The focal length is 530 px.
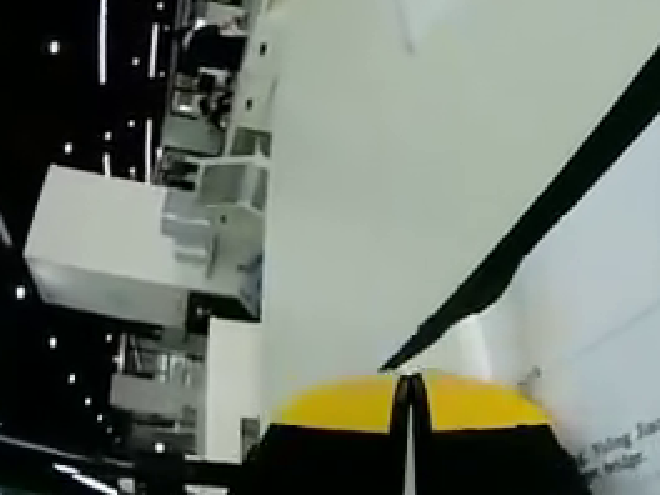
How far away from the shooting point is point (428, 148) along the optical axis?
18.8 centimetres

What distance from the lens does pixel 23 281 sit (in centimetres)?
423.4

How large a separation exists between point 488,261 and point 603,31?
0.221 feet

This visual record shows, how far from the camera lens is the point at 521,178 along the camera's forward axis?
0.413 feet

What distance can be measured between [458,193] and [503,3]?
6.1 cm

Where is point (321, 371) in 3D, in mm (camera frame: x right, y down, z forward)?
(-6, 74, 311)

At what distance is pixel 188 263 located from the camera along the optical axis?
408.4 centimetres

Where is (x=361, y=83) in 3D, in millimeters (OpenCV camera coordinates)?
(18, -96, 299)

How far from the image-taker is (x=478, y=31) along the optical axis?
156mm

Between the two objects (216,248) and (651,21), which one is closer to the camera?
(651,21)

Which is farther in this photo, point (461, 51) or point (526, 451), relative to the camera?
point (461, 51)

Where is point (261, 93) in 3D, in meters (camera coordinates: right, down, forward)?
(-0.365, -0.779, 2.625)

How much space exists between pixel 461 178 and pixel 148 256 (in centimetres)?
420.2

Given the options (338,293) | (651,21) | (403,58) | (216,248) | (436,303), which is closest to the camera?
(651,21)

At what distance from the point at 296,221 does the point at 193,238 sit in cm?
349.5

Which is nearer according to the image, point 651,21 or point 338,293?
point 651,21

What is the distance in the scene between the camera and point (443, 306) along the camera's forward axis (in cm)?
16.2

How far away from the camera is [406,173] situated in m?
0.208

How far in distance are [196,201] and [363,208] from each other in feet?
11.946

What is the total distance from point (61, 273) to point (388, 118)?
14.785 feet

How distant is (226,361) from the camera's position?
192.8 cm

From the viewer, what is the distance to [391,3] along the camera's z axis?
261 millimetres

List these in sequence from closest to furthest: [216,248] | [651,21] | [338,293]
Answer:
[651,21] < [338,293] < [216,248]
